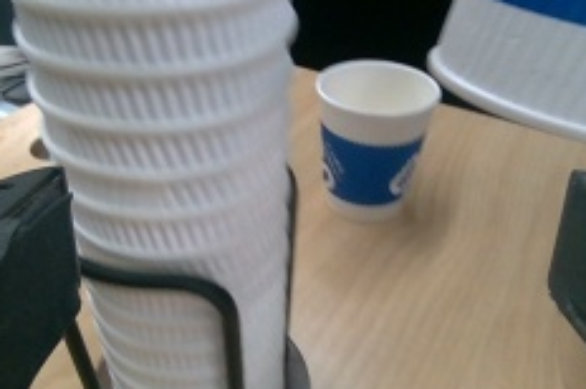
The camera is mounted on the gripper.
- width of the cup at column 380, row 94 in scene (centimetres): 6.4
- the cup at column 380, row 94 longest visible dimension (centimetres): 10.9
